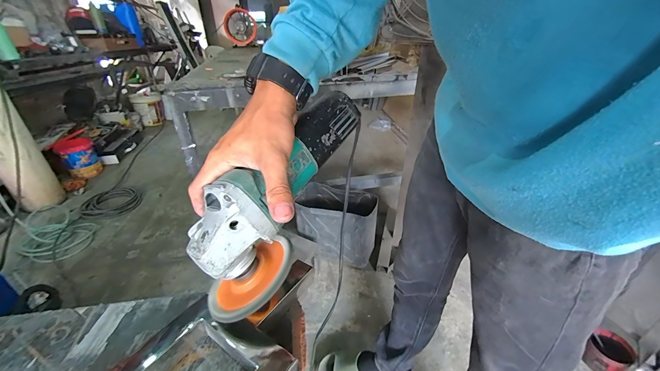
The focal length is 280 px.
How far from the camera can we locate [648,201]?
154mm

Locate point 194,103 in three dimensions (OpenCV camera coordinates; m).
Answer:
(-0.537, -0.326, 1.115)

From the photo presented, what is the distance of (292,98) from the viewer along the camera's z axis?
0.278 m

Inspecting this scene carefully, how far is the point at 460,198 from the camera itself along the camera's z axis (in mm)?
436

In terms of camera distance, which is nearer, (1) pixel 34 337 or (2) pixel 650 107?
(2) pixel 650 107

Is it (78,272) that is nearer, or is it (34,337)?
(34,337)

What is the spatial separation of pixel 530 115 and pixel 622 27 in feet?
0.236

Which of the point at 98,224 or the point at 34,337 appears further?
the point at 98,224

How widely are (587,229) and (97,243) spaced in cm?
190.1

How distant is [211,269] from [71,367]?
16.9 centimetres

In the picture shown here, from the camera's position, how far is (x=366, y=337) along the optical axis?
3.272ft

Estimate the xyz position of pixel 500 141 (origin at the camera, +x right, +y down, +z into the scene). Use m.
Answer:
(0.159, -0.041, 0.262)

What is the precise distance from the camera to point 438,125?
1.405ft

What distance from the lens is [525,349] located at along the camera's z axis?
0.379 metres

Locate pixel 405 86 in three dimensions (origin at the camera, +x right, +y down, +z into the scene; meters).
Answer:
(0.336, -0.443, 1.261)

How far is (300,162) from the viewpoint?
30.2cm

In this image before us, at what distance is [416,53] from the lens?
3.102 ft

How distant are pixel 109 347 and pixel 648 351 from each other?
4.683 ft

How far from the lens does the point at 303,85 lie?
11.10 inches

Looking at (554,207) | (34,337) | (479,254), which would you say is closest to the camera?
(554,207)

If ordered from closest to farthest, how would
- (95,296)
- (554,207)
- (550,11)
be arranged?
1. (550,11)
2. (554,207)
3. (95,296)

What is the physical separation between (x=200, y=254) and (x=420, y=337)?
67.4cm

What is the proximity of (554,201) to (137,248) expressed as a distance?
1.707m
